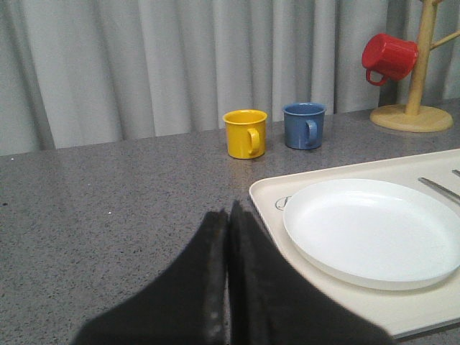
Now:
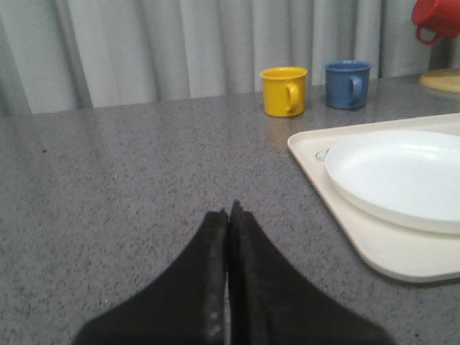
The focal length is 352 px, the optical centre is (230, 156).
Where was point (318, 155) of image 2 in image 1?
[277, 204]
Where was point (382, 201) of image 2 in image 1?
[334, 256]
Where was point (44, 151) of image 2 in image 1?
[5, 204]
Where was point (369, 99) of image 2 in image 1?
[324, 138]
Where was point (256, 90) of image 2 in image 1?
[220, 127]
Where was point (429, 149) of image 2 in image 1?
[376, 197]
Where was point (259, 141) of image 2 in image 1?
[222, 187]
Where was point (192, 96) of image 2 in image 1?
[157, 134]
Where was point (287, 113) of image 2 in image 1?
[249, 156]
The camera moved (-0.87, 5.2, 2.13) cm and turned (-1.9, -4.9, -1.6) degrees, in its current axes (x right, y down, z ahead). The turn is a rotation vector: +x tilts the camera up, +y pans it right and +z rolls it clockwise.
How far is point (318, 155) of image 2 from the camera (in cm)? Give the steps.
In image 1: (277, 204)
Lens distortion: small
With the camera's turn undone = (277, 204) rotated by (1.9, 4.9, 1.6) degrees = (307, 195)
Parallax in y = 195 − 155 = 40 px
Pixels from centre = 195 − 156 = 39 px
Depth = (focal length × move down − pixels from centre × move ahead) ÷ parallax = (352 × 5.2 − 39 × 2.13) ÷ 40 = (1830.4 − 83.07) ÷ 40 = 1747.33 ÷ 40 = 43.7 cm
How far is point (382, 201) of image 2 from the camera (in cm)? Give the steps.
In image 1: (334, 256)
Lens distortion: small
With the camera's turn undone = (334, 256) rotated by (1.9, 4.9, 1.6) degrees = (364, 250)
Parallax in y = 250 − 201 = 49 px
Pixels from centre = 250 − 156 = 94 px
Depth = (focal length × move down − pixels from centre × move ahead) ÷ parallax = (352 × 5.2 − 94 × 2.13) ÷ 49 = (1830.4 − 200.22) ÷ 49 = 1630.18 ÷ 49 = 33.3 cm
